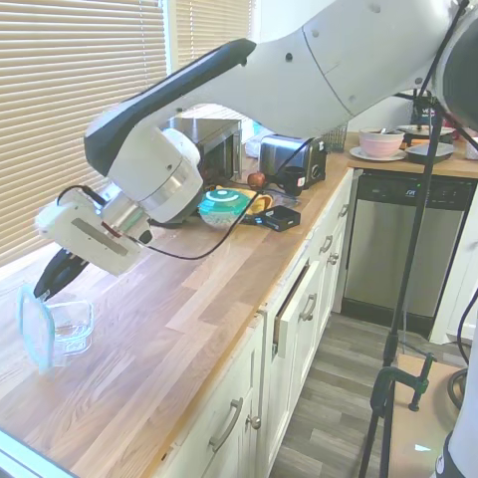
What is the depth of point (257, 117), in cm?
42.7
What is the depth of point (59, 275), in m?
0.650
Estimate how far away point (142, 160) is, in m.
0.514
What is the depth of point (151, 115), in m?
0.472
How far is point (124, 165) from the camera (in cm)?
51.4
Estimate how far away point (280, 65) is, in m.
0.395
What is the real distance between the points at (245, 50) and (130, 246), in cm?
38.5
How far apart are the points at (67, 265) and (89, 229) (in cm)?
7.5
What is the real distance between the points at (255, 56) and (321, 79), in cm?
7.2
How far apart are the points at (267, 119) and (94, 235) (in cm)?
33.9
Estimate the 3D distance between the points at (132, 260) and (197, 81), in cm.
37.3
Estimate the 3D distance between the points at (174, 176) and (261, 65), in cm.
18.4
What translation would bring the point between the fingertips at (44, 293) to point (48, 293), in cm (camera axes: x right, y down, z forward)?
1.0, -0.1, -1.0
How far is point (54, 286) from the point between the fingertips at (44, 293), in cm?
2.7
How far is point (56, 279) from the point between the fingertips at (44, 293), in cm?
4.0
